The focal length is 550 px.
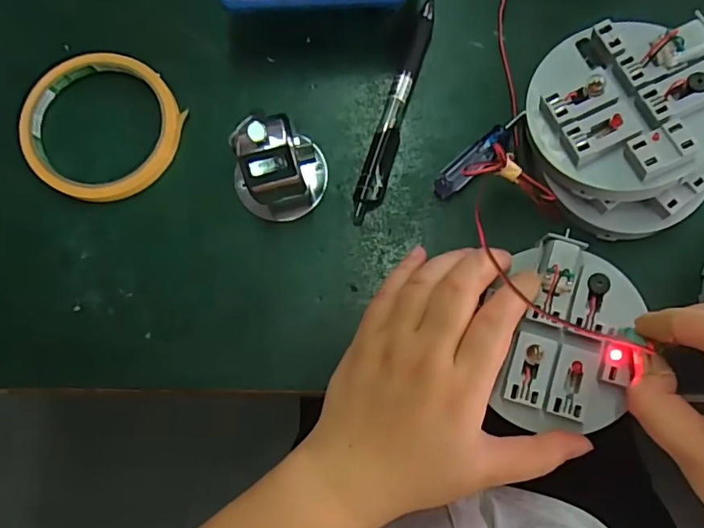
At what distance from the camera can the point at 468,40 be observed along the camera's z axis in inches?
13.59

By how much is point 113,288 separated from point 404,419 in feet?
0.618

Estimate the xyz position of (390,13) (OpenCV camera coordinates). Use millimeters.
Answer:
(26, -159, 351)

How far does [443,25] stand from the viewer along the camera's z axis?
0.347 m

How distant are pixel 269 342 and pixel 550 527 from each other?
0.761ft

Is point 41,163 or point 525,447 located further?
point 41,163

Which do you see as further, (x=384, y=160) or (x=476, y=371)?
(x=384, y=160)

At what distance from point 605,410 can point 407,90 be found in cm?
21.7

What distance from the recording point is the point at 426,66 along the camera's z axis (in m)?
0.345

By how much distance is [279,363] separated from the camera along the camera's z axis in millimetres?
319

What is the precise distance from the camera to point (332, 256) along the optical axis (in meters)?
0.329

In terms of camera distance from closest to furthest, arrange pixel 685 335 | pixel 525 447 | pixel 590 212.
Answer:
pixel 685 335 < pixel 525 447 < pixel 590 212

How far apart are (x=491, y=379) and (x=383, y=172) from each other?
139 millimetres

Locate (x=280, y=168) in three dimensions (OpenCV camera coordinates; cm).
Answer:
(-3.6, -5.0, 29.2)

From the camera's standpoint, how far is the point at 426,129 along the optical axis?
13.37 inches

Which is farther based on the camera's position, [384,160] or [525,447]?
[384,160]

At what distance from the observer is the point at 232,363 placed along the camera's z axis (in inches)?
12.61

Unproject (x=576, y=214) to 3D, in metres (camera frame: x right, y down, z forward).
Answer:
(0.131, -0.029, 0.306)

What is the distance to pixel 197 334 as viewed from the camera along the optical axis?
326 mm

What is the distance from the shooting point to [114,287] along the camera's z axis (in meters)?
0.333

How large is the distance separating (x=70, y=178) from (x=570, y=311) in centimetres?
29.8

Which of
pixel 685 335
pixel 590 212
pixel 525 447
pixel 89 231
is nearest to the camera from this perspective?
pixel 685 335

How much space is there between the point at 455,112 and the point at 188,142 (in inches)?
6.52
